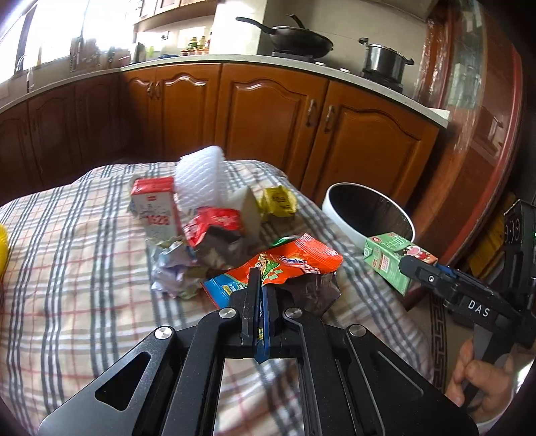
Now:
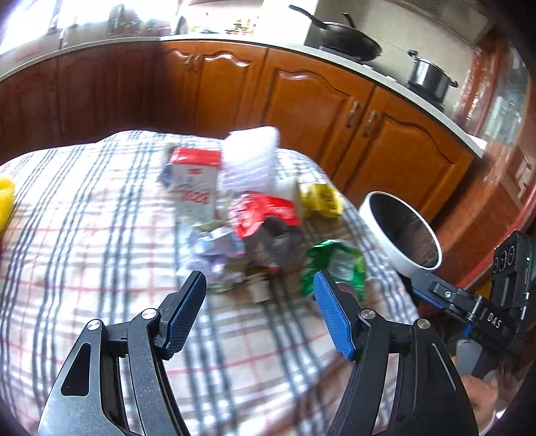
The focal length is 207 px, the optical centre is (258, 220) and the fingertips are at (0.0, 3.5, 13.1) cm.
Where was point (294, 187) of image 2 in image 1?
[245, 195]
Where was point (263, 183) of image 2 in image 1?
[211, 198]
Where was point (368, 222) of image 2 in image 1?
[329, 214]
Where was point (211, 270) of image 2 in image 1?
[176, 280]
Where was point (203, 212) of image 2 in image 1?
[167, 232]
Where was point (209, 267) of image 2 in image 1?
[175, 277]
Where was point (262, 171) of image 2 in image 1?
[208, 187]
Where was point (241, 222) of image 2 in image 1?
[193, 235]
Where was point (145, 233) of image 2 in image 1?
[123, 258]
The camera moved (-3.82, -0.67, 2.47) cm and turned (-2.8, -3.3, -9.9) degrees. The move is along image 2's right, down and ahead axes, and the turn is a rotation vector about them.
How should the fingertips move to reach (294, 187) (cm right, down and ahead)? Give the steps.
In image 1: (245, 195)
Lens distortion: small
Corrected for the turn = (245, 195) rotated by (2.8, 3.3, 9.9) degrees = (262, 184)
Shift in x = 262 - 294 = -32 px
Pixels from centre = 262 - 258 = 4 px
Depth = (focal length · move right - pixels from centre · move ahead) / shift = (207 · (-3.82) - 4 · 2.47) / (-32) = (-790.74 - 9.88) / (-32) = -800.62 / (-32) = 25.0 cm
Right of the camera ≈ 4.5 cm
Down from the camera ≈ -4.1 cm
From the fingertips = (right, down, depth) - fingertips = (4.5, -4.1, 25.0) - (0.0, 3.5, 13.1) = (4.5, -7.6, 11.9) cm
Between the fingers? no
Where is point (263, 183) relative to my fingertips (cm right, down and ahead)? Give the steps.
In image 1: (211, 198)
Lens distortion: small
Corrected for the turn = (211, 198) rotated by (2.8, 3.3, 9.9) degrees = (228, 181)
Shift in x = 228 - 263 = -35 px
Pixels from centre = 228 - 258 = -30 px
Depth = (focal length · move right - pixels from centre · move ahead) / shift = (207 · (-3.82) - (-30) · 2.47) / (-35) = (-790.74 - (-74.1)) / (-35) = -716.64 / (-35) = 20.5 cm
Right of the camera = (x - centre x) · depth / focal length = (263 - 258) · 20.5 / 207 = 0.5 cm
Down from the camera = (y - centre y) · depth / focal length = (183 - 220) · 20.5 / 207 = -3.7 cm
From the fingertips = (right, down, depth) - fingertips = (0.5, -3.7, 20.5) - (0.0, 3.5, 13.1) = (0.5, -7.2, 7.4) cm
Between the fingers? no
